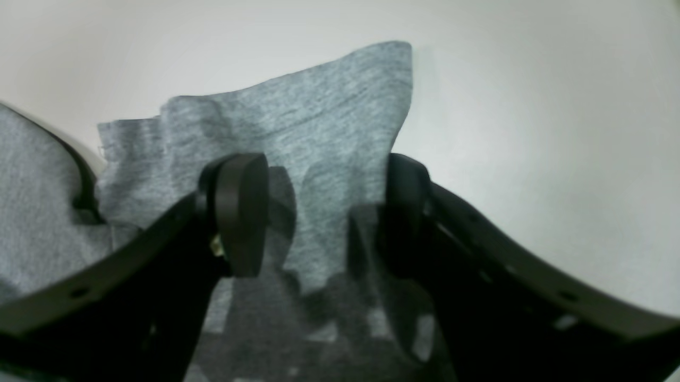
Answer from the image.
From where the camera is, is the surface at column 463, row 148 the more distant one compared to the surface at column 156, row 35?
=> No.
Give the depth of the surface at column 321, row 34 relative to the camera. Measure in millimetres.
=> 119 millimetres.
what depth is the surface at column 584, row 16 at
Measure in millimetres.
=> 99 millimetres.
